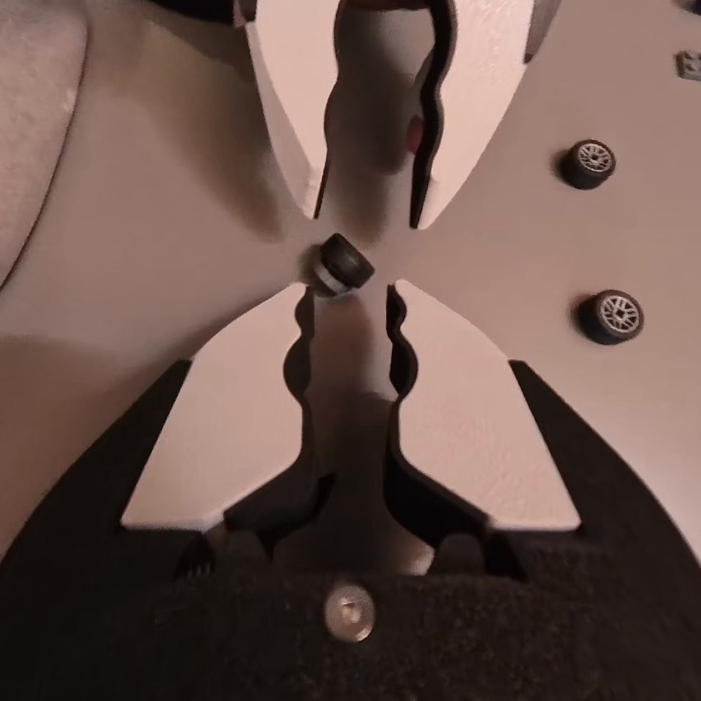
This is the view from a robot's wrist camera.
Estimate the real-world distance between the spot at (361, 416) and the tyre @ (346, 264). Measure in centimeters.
5.5
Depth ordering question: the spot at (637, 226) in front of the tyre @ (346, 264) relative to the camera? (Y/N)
N.
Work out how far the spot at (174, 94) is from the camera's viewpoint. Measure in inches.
7.0
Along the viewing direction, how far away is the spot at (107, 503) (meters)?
0.068
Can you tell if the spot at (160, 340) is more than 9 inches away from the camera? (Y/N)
N.
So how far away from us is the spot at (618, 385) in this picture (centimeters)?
16.4
